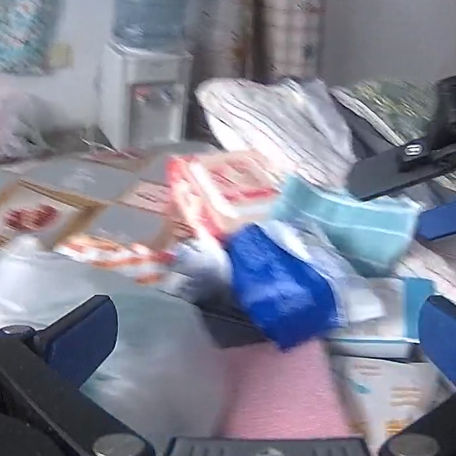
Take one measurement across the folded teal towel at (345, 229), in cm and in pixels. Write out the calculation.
True size ≈ 12.5 cm
Edge pixels: (272, 214), (412, 243)
Size in the image = √((412 - 272)² + (243 - 214)²) = 143 px
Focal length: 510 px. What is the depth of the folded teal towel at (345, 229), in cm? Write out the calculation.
Distance = focal length · true size / size in the image = 510 · 12.5 / 143 = 44.6 cm
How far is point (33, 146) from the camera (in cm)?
157.2
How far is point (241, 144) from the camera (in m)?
0.61
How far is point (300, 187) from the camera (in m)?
0.46
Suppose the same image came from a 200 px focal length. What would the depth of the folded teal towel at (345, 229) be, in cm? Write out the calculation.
Distance = focal length · true size / size in the image = 200 · 12.5 / 143 = 17.5 cm
